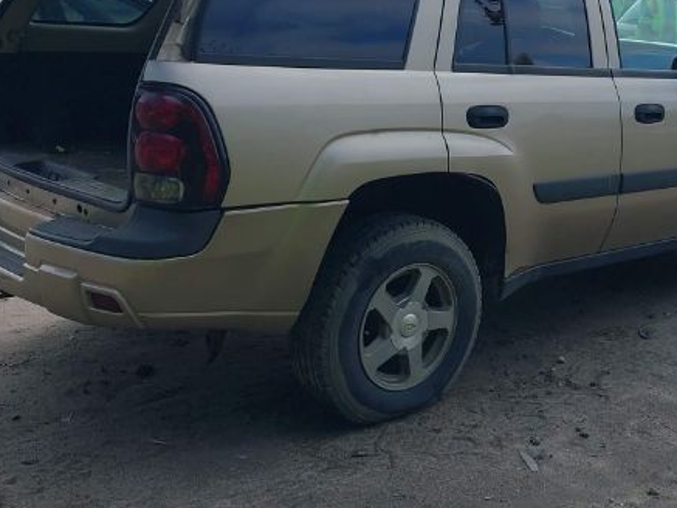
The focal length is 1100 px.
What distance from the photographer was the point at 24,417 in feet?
14.1

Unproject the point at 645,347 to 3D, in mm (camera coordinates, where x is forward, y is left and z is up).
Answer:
(4935, -1394, -429)

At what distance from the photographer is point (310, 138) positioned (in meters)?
3.62

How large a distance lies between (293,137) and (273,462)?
1.13 metres

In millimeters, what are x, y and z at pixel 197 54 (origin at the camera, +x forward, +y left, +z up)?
(3533, 447, 635)

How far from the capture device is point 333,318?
12.6 feet

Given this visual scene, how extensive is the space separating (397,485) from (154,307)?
3.23 feet

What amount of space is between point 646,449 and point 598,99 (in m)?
1.47

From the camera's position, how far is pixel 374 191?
3903mm

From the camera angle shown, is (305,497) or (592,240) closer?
(305,497)

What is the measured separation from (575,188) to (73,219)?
196 centimetres

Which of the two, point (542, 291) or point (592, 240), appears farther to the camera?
point (542, 291)

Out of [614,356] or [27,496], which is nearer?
[27,496]

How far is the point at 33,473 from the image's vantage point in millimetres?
3842

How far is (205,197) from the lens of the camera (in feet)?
11.5

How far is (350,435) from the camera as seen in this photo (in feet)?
13.3

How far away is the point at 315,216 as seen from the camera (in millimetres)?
3672

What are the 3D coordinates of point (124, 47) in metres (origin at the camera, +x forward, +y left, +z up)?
(5.24, 1.00, 0.97)

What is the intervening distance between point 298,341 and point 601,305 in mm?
2203

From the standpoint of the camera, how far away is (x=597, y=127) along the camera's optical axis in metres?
4.47

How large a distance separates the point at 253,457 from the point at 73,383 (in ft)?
3.43

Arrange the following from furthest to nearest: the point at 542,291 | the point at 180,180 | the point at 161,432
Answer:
the point at 542,291
the point at 161,432
the point at 180,180

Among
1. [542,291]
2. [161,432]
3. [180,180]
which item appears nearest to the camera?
[180,180]
